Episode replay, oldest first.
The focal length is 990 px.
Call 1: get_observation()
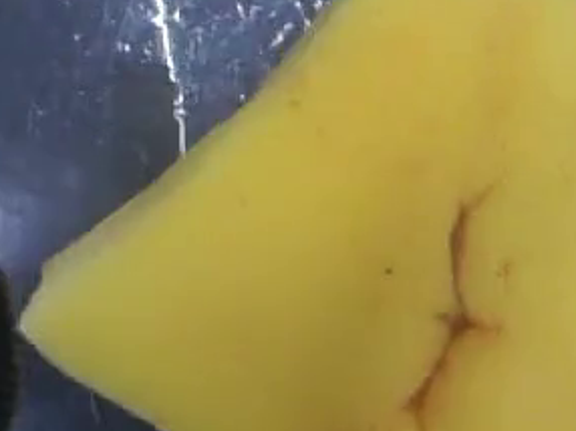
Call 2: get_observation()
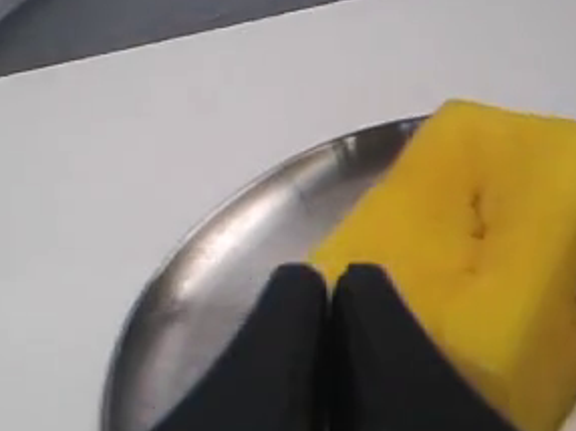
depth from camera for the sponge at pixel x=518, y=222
37.7 centimeters
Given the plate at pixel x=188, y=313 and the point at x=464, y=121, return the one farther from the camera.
The plate at pixel x=188, y=313
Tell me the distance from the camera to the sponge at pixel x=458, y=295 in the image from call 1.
18.7 centimeters
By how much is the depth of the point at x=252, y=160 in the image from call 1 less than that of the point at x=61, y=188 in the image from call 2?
43.4 centimeters
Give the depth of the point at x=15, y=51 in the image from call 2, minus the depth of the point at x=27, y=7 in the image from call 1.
80.3 centimeters
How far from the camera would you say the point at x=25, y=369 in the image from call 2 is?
50.6 centimeters
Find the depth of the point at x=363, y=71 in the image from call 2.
59.5 centimeters
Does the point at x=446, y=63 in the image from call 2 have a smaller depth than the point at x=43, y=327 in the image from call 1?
No
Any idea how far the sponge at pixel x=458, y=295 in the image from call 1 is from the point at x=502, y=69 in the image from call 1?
4.3 centimeters
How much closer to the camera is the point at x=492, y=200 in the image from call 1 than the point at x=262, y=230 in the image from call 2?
33.5 centimeters
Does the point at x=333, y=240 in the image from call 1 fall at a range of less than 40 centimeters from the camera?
Yes
